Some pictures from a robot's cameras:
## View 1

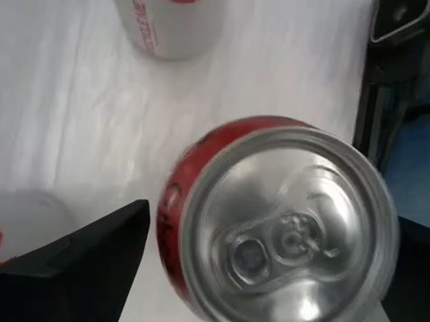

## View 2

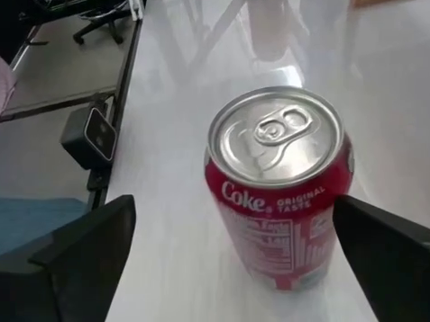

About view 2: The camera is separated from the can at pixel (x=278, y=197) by 10.8 centimeters.
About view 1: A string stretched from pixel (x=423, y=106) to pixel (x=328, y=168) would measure 39.5 centimeters.
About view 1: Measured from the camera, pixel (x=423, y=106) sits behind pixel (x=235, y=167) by 30.4 centimeters.
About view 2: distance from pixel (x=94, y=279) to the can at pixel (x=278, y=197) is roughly 6.6 centimeters
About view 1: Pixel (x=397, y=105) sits 19.3 centimeters from the camera.
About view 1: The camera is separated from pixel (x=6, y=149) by 17.1 centimeters.
